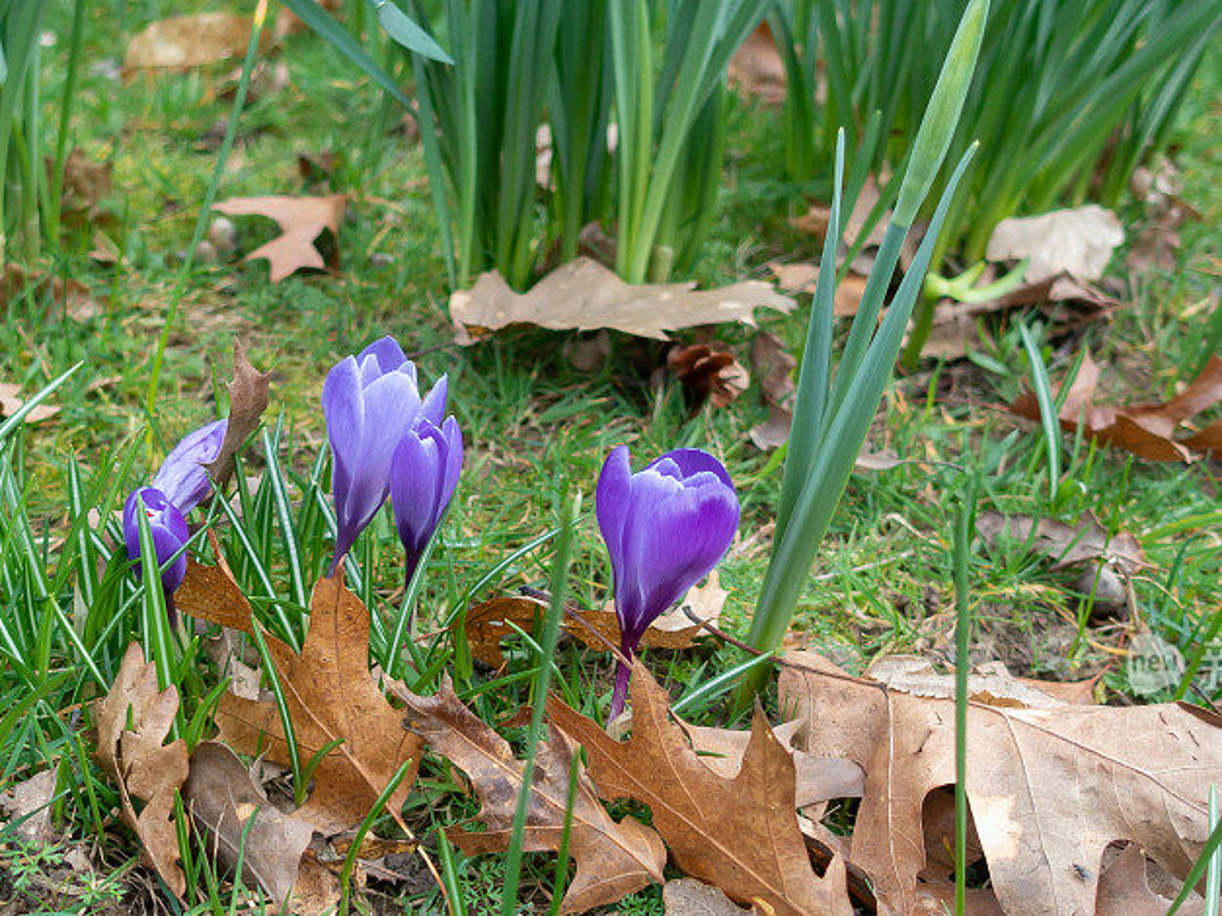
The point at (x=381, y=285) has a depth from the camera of 0.654 metres.
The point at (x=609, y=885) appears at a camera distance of 0.432 metres.
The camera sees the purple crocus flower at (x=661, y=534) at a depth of 0.428 metres.
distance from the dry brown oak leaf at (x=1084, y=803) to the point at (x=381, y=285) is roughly 0.351 metres
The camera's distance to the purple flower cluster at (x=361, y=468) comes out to 0.439 metres.
